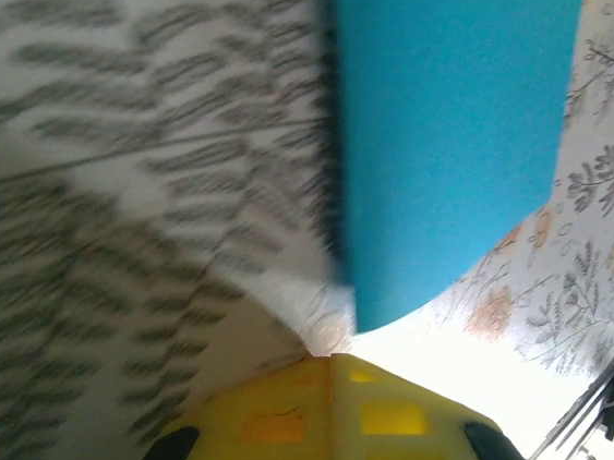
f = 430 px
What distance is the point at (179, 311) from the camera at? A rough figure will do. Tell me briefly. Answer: Roughly 3 inches.
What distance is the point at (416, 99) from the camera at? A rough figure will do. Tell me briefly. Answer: Roughly 3 inches.
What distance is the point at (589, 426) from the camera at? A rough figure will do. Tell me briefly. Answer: Roughly 12 inches.
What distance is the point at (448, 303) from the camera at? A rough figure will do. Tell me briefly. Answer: Roughly 5 inches.
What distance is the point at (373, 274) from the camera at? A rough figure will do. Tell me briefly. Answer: Roughly 4 inches.
